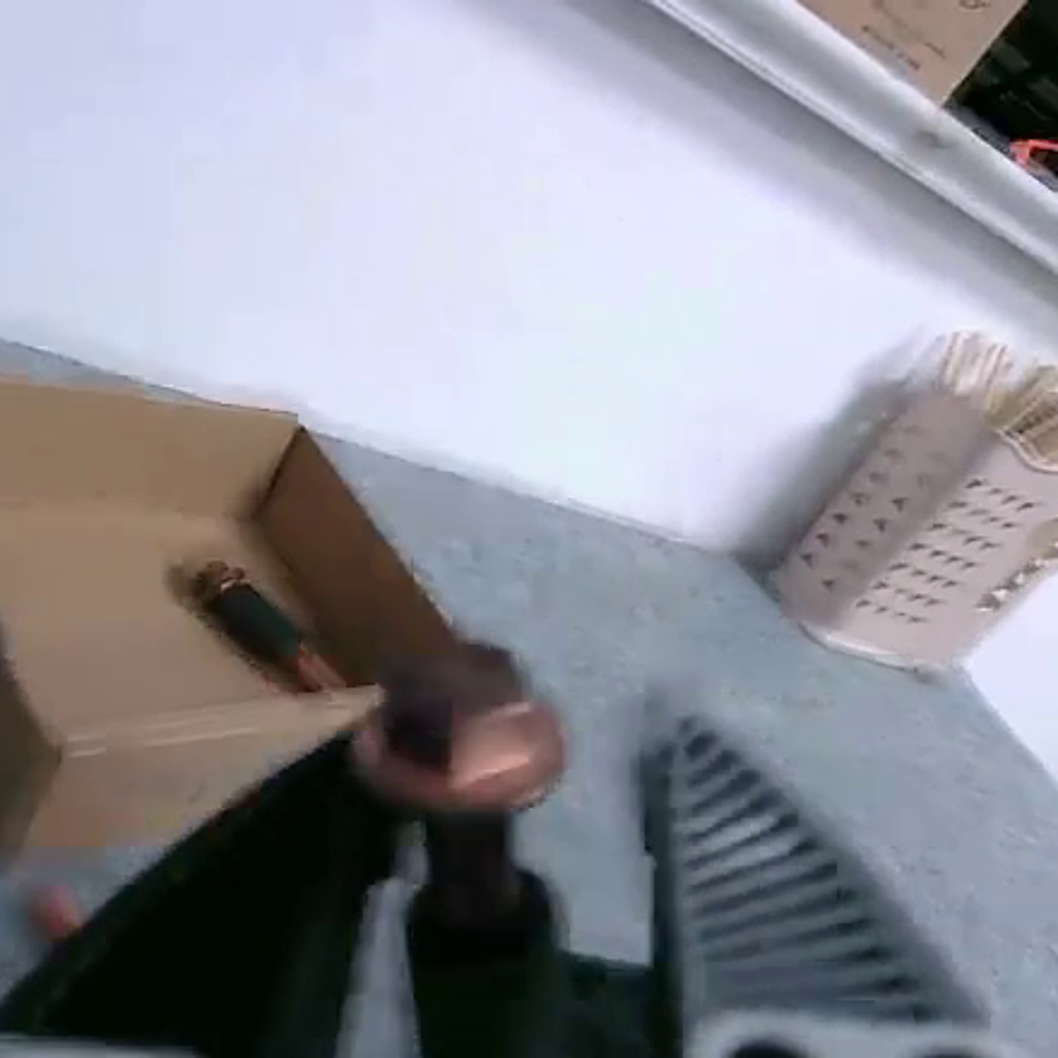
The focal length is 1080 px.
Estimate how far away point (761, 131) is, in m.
0.52
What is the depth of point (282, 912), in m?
0.10
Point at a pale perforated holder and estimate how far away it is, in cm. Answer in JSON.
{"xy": [946, 527], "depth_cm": 64.5}
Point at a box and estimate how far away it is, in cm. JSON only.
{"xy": [32, 510], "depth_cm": 38.9}
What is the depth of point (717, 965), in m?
0.09
